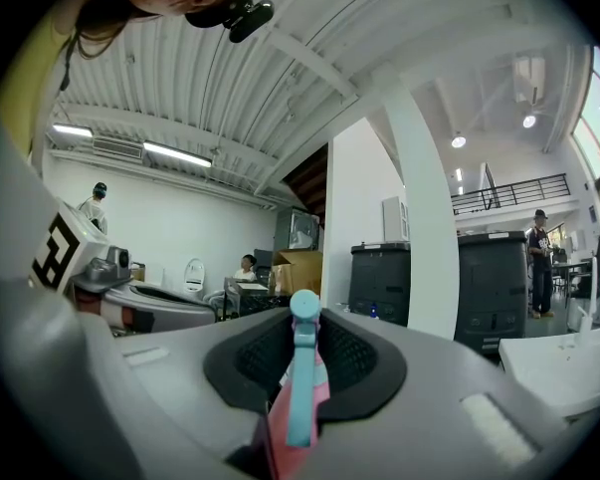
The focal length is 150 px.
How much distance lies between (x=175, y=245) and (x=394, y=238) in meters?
3.955

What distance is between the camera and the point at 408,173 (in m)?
0.626

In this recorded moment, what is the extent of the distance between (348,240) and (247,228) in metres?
2.717

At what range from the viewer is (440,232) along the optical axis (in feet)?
1.589

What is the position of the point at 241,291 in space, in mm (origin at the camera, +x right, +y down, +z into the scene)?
(-510, 444, 1232)

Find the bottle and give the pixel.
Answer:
(300, 390)

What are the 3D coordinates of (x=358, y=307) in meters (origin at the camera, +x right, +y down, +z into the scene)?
(0.458, 0.534, 1.078)

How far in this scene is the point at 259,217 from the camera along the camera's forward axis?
372.2 cm

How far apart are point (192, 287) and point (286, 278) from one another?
2348 mm

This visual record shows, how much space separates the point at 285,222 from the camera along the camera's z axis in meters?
2.260

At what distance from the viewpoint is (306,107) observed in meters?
1.377

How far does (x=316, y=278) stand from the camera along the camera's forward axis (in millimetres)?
1489

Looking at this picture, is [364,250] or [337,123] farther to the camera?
[337,123]

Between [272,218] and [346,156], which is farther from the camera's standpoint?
[272,218]

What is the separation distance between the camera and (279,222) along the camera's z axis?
2407 millimetres

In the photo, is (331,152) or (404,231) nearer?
(331,152)

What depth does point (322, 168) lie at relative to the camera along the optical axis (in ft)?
7.276

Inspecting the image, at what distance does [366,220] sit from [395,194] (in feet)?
4.444
